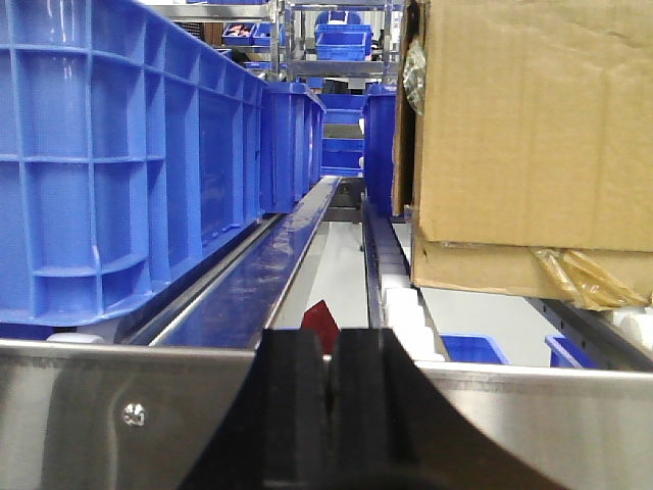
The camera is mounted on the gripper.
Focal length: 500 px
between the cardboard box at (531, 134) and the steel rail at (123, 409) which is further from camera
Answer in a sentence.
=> Of the pair the cardboard box at (531, 134) and the steel rail at (123, 409), the one farther out is the cardboard box.
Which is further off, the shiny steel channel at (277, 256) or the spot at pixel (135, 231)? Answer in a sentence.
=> Of the shiny steel channel at (277, 256) and the spot at pixel (135, 231), the one sitting further away is the shiny steel channel at (277, 256).
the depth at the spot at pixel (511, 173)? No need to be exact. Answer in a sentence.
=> The spot at pixel (511, 173) appears at a camera distance of 13 inches.
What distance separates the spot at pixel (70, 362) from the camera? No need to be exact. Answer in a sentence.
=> The depth of the spot at pixel (70, 362) is 7 inches.
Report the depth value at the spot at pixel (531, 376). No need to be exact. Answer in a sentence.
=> Relative to the camera, the spot at pixel (531, 376) sits at a depth of 6 inches.
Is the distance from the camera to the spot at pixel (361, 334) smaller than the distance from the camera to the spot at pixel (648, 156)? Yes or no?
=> Yes
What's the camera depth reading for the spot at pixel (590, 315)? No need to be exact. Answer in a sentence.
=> From the viewpoint of this photo, the spot at pixel (590, 315) is 14 inches away.
